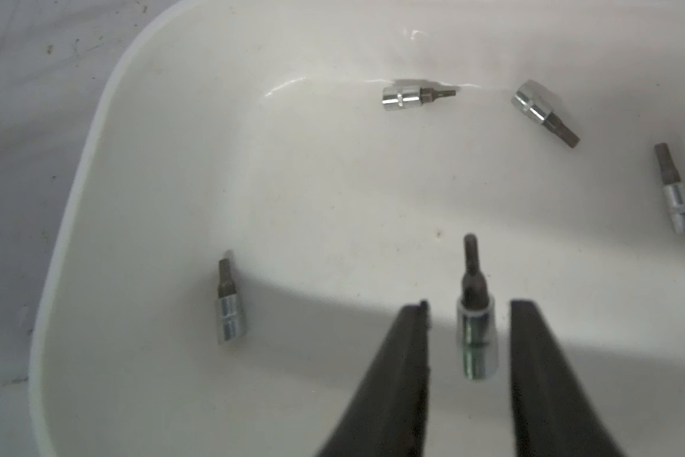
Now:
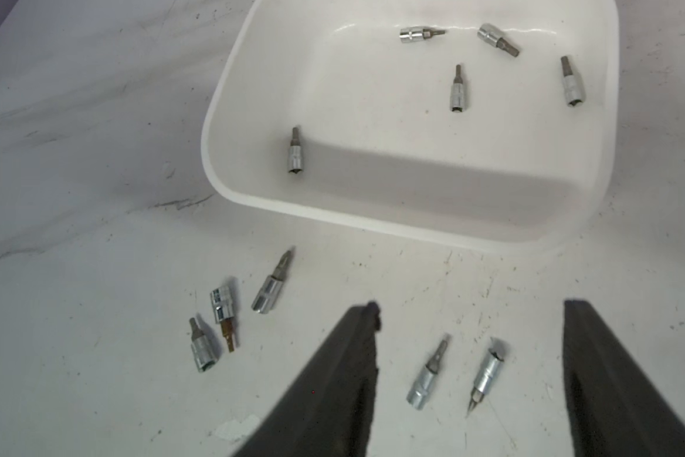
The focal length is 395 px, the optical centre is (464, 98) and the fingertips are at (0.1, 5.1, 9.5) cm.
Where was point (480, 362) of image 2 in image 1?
out of view
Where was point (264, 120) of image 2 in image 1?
[170, 247]
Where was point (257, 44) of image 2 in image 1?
[128, 136]
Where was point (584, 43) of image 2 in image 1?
out of view
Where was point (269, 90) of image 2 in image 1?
[170, 198]
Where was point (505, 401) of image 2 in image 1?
out of view
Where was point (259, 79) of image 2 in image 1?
[147, 184]
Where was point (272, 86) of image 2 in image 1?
[174, 191]
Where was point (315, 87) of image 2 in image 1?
[251, 184]
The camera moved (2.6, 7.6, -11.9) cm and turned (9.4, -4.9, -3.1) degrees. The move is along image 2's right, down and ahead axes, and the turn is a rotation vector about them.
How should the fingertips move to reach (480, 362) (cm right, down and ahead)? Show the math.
In image 1: out of view, so can't triangulate
Depth by eye: about 22.5 cm
Right of the camera: about 0.9 cm
Down from the camera: about 14.0 cm
Offset = (right, down, depth) - fingertips = (0.9, 14.0, 22.5) - (0.1, 5.1, 9.5) = (0.8, 8.9, 13.0) cm
Would the fingertips close on that exact spot? no
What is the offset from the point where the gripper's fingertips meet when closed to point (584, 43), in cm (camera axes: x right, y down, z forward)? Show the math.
In image 1: out of view, so can't triangulate
Depth by eye: about 26.8 cm
Right of the camera: about 8.1 cm
Down from the camera: about -3.5 cm
Offset = (right, down, depth) - fingertips = (8.1, -3.5, 26.8) - (0.1, 5.1, 9.5) = (8.0, -8.6, 17.3) cm
Would the fingertips close on that exact spot? no
